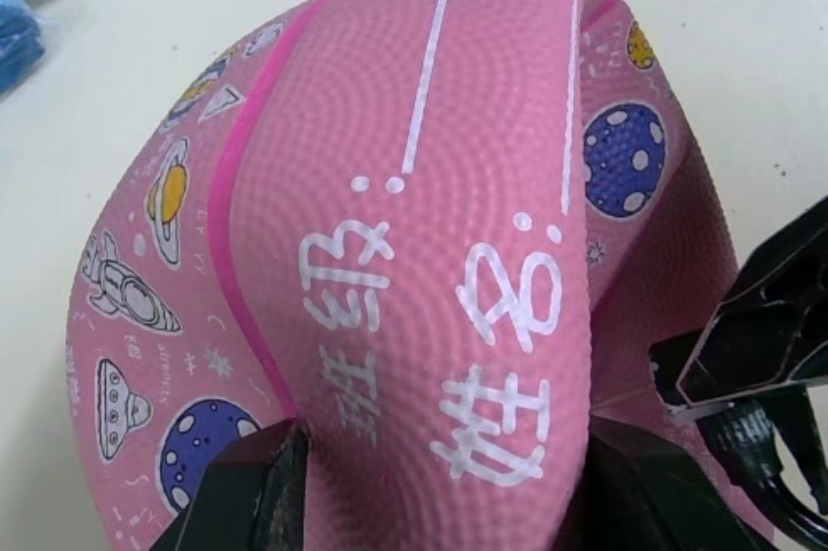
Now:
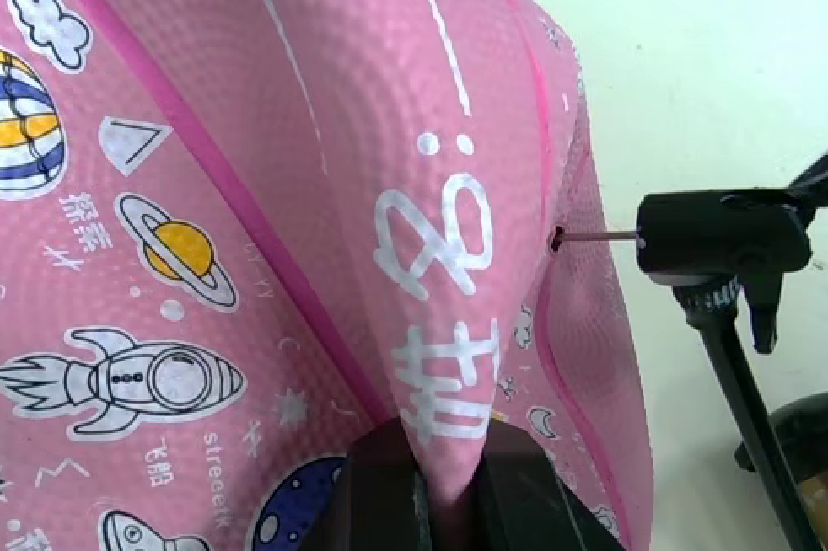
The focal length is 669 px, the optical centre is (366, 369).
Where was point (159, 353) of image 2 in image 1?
moved
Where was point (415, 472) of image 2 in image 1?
on the gripper
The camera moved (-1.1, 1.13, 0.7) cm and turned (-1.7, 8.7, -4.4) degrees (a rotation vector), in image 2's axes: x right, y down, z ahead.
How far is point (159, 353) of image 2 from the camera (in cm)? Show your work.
Match in image 1: it moved, so can't triangulate
Depth by eye ≈ 9.0 cm
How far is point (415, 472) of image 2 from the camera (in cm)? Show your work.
Match in image 1: it moves with the camera, so can't triangulate
Depth by eye ≈ 6.9 cm
